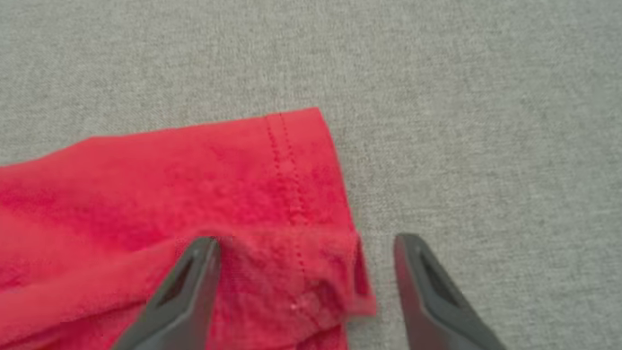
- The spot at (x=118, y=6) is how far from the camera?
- 21.1 cm
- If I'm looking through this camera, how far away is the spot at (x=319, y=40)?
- 18.7 cm
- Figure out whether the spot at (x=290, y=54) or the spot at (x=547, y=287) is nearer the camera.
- the spot at (x=547, y=287)
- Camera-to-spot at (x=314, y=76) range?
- 17.5 cm
